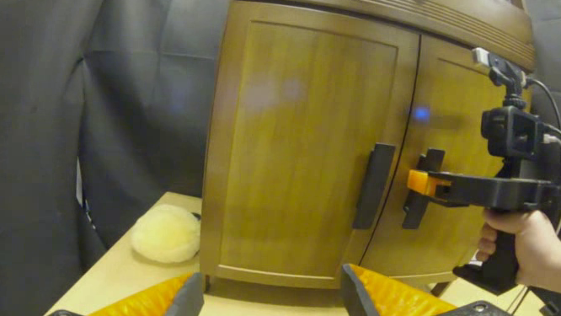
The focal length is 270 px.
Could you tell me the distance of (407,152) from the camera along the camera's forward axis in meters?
0.38

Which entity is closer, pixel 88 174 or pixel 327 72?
pixel 327 72

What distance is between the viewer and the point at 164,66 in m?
0.91

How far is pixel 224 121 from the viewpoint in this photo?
372 millimetres

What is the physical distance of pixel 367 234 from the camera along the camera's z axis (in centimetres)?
42.7

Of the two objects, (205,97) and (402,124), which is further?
(205,97)

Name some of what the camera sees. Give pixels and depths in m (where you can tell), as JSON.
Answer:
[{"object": "shoe cabinet", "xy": [310, 136], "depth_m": 0.376}, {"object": "fluffy cream ball", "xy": [166, 234]}]

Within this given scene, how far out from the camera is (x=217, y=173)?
0.40m

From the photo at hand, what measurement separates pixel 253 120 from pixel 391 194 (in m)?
0.25

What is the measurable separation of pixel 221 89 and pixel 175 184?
0.81 meters

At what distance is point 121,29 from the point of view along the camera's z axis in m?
0.84

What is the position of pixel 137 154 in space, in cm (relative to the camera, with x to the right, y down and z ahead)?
(-59.0, -0.8, 100.6)

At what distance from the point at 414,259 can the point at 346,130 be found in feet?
1.08

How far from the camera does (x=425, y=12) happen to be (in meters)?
0.31

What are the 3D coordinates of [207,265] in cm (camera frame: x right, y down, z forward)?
(-13.3, 23.3, 45.7)

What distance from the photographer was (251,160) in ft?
1.27

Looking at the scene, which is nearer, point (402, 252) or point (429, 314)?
point (429, 314)

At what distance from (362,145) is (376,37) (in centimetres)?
17.9
